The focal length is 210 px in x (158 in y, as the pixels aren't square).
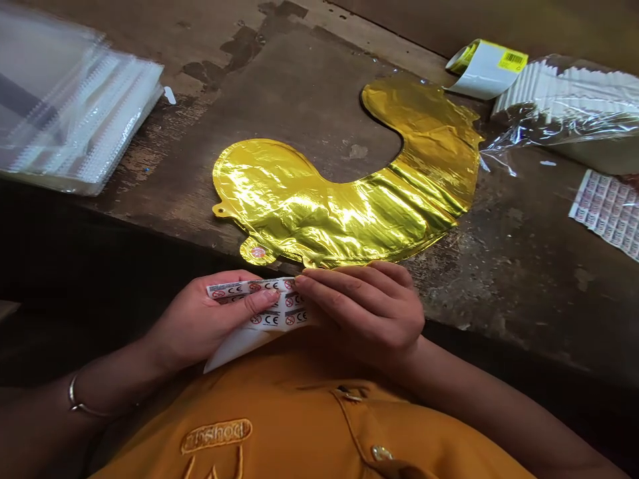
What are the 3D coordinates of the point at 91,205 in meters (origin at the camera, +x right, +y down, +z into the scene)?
(-0.227, -0.046, 0.166)

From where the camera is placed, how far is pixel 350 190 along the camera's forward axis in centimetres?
28.3

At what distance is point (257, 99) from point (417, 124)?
0.790 ft

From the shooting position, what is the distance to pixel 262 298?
164mm

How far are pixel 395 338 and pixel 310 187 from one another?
211 millimetres

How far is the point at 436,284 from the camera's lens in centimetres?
30.7

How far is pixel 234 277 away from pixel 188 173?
16.7 cm

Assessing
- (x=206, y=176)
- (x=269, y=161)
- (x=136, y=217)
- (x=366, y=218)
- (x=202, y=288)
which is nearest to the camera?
(x=202, y=288)

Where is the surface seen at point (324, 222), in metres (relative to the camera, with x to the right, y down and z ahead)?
(0.004, -0.027, 0.258)

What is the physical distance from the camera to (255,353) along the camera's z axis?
0.20 m

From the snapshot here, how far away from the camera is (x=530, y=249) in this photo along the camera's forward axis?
39.3 centimetres

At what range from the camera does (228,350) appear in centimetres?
16.7

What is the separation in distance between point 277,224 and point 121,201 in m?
0.17

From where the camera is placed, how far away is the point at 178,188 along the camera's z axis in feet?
0.67

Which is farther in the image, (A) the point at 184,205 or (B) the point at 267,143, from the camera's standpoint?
(B) the point at 267,143

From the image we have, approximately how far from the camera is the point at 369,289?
0.16m

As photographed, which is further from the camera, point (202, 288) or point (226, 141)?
point (226, 141)

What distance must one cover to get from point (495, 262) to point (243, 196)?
1.190 ft

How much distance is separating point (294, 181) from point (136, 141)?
0.19m

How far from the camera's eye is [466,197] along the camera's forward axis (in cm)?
35.1

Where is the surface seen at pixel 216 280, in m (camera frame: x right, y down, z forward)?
(-0.087, 0.047, 0.165)

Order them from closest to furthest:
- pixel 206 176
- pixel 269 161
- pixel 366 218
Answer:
pixel 206 176, pixel 269 161, pixel 366 218
